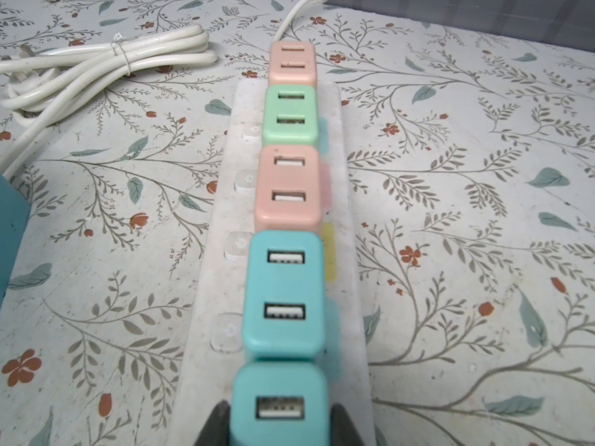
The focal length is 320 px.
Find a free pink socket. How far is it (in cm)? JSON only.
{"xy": [286, 206], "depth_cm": 11.7}
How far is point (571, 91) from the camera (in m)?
0.294
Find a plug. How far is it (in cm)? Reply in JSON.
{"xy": [289, 114], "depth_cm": 14.6}
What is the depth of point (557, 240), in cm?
20.4
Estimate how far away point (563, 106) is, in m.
0.282
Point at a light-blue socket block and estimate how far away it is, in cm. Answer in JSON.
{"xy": [283, 285], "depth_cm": 10.0}
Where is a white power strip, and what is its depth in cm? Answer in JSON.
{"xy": [213, 354], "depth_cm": 13.4}
